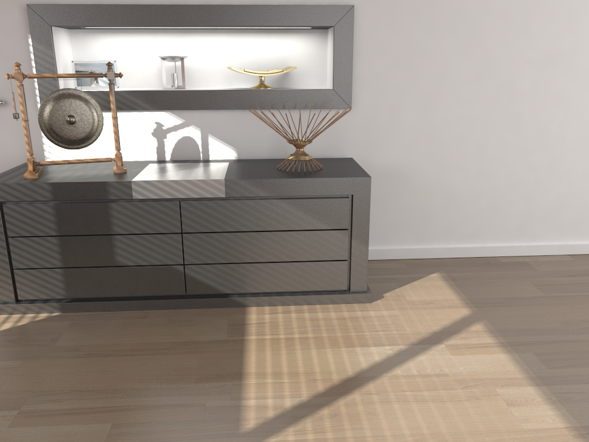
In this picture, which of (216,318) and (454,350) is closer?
(454,350)

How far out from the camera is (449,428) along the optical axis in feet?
5.41

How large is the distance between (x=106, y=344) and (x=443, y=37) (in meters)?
2.19

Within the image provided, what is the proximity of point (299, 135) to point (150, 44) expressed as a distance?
0.97m

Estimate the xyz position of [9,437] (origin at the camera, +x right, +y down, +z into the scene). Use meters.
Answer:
(-0.87, 0.66, 1.61)

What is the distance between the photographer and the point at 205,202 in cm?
233

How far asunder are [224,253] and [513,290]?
4.75 feet

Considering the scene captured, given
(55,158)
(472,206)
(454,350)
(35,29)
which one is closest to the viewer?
(454,350)

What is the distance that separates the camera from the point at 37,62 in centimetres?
262

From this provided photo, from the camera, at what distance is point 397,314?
93.9 inches

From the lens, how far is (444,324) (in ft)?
7.53

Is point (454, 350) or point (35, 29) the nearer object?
point (454, 350)

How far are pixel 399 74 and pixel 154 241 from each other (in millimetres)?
1522

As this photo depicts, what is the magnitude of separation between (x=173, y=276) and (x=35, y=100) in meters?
1.19

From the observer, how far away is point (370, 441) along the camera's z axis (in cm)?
159

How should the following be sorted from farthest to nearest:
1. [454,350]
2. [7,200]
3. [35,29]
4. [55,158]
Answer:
[55,158], [35,29], [7,200], [454,350]

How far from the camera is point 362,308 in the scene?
245 cm

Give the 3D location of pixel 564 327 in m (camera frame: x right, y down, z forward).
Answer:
(1.16, 0.46, 2.27)

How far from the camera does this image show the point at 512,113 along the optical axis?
2872mm

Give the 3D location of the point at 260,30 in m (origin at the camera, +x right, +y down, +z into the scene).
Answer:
(-0.19, -1.05, 2.90)

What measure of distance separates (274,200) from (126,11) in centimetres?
121

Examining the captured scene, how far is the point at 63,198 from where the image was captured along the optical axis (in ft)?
7.49
